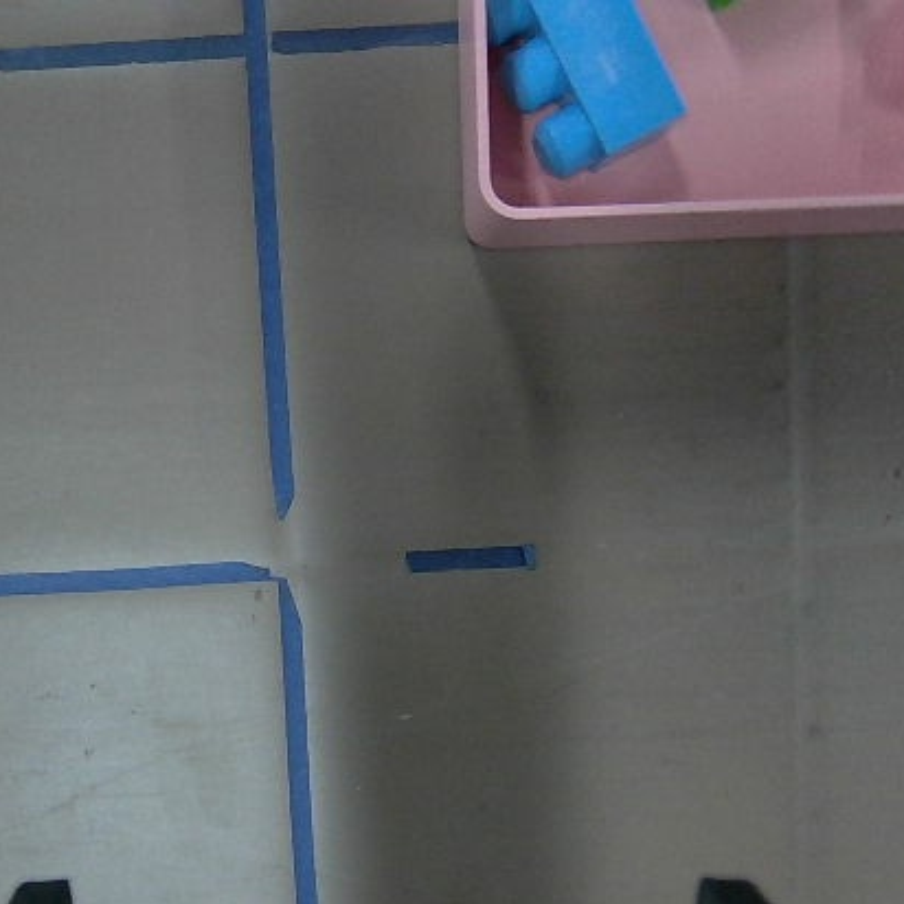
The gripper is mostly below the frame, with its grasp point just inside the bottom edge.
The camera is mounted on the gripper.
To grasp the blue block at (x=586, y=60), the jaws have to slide right.
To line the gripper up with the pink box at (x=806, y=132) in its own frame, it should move 8.2 in to the right and 8.0 in up.
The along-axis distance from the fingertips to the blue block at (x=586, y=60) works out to 11.6 in.
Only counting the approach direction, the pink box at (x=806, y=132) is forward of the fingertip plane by 12.8 in.
